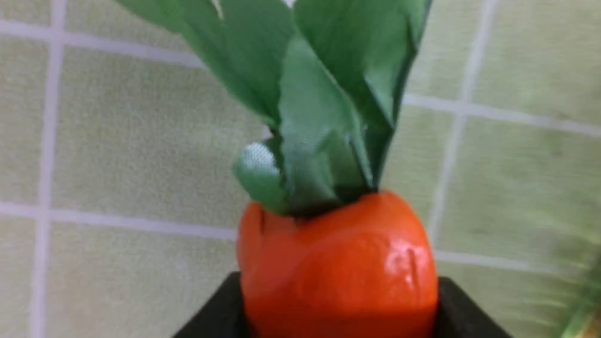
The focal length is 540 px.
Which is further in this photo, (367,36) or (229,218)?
(229,218)

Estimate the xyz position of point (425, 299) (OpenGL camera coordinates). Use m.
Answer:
(0.021, -0.022, -0.088)

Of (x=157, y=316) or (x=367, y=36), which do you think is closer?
(x=367, y=36)

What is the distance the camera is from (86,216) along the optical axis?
0.430 ft

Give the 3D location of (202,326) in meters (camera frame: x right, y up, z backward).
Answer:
(-0.017, -0.027, -0.092)

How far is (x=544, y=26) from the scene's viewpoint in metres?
0.135

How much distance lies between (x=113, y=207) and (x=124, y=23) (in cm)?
4.3

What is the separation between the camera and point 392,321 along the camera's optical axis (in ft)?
0.281

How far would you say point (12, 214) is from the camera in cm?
12.9

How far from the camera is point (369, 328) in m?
0.085

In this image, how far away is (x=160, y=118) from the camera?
0.129m

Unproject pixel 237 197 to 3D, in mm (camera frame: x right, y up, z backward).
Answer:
(-16, -7, -135)

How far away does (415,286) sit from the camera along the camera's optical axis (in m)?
0.086

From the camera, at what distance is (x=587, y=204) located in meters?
0.147

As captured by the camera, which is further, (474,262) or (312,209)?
(474,262)

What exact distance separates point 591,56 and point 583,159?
0.090 ft

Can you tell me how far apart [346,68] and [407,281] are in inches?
1.39

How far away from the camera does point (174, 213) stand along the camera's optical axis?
134 millimetres

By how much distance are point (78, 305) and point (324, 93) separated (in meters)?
0.090

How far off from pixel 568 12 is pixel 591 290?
0.076m

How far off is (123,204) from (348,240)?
68mm
